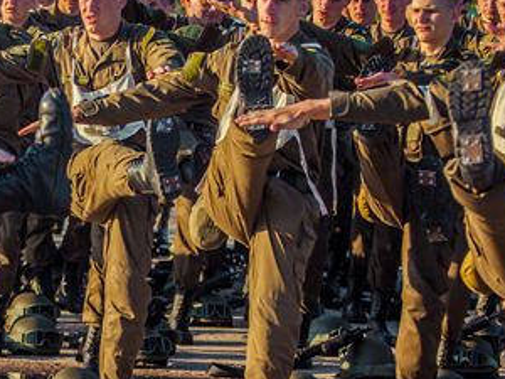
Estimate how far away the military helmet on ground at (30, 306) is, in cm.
1312.5
